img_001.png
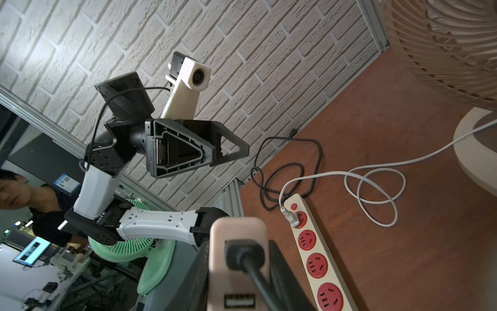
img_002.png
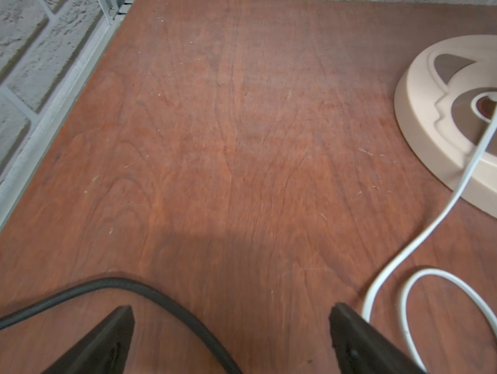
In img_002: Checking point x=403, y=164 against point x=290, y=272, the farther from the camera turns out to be point x=403, y=164.
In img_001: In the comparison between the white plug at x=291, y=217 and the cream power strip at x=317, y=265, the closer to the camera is the cream power strip.
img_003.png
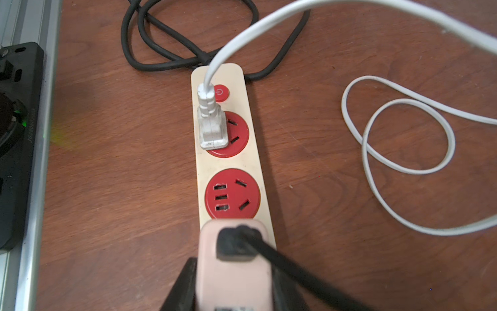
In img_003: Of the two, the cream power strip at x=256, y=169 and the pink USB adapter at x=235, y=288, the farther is the cream power strip.
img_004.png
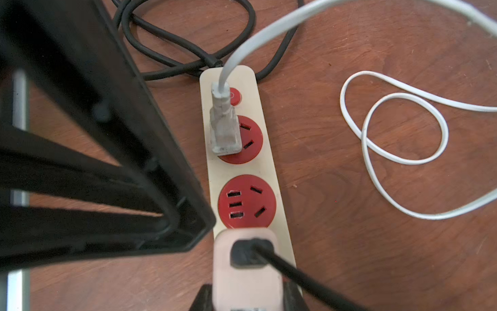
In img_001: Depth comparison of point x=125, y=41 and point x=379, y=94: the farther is point x=125, y=41.
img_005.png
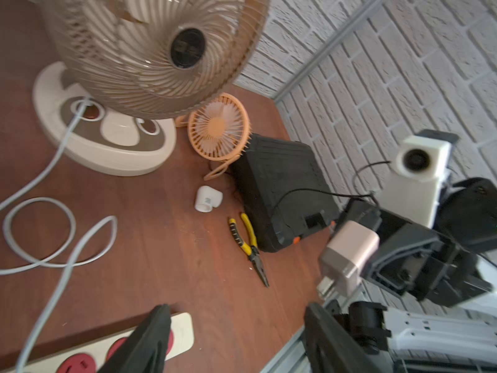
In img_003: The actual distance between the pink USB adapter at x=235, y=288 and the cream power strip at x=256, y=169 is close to 9 cm.
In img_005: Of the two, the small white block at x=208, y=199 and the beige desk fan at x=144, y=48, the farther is the small white block.
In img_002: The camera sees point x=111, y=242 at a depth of 15 cm.
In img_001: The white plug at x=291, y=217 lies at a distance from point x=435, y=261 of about 20 cm.
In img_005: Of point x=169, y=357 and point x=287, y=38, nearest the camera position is point x=169, y=357.
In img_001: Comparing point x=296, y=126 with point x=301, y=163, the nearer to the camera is point x=301, y=163.
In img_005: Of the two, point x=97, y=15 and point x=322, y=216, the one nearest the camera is point x=97, y=15.
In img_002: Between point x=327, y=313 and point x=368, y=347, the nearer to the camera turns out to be point x=368, y=347.
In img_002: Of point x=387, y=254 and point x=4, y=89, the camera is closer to point x=387, y=254.
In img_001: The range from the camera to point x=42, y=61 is 53 cm.
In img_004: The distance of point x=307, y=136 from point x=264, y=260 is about 13 cm.
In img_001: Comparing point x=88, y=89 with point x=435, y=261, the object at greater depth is point x=88, y=89.
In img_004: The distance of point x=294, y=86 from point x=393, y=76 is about 10 cm.
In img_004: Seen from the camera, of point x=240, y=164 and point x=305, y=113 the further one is point x=305, y=113.
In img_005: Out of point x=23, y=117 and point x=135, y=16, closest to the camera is point x=135, y=16.
